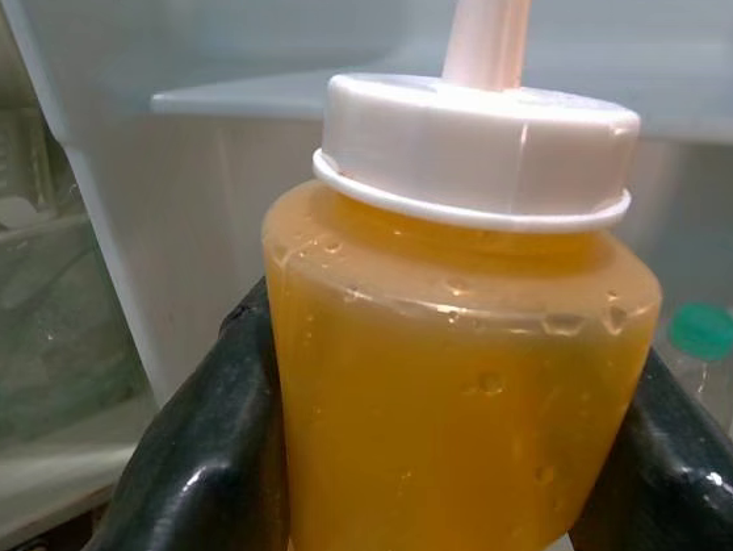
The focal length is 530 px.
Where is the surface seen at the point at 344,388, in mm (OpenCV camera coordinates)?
(-2, 12, 57)

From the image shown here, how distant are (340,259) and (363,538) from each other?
35mm

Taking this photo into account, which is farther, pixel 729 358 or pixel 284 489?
pixel 729 358

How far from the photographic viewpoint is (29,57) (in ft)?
0.60

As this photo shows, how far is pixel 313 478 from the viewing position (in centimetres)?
6.4

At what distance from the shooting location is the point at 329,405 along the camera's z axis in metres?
0.06

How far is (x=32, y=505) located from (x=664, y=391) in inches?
21.61

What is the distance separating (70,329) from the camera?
492 mm

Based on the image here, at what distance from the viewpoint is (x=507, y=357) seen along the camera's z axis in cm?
5.2

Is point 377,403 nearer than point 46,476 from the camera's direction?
Yes

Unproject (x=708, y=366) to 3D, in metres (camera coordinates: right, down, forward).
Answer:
(0.174, 0.046, 0.264)

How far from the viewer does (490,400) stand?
0.178ft

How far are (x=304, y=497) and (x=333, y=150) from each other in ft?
0.14

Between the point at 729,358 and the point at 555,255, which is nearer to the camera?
the point at 555,255

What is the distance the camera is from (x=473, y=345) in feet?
0.17

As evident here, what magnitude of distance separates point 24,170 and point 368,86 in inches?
18.31

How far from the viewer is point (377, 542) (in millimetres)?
64

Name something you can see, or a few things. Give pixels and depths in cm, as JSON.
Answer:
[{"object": "squeeze bottle", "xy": [459, 393], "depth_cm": 5.4}, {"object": "green cap", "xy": [703, 343], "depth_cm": 25.4}]
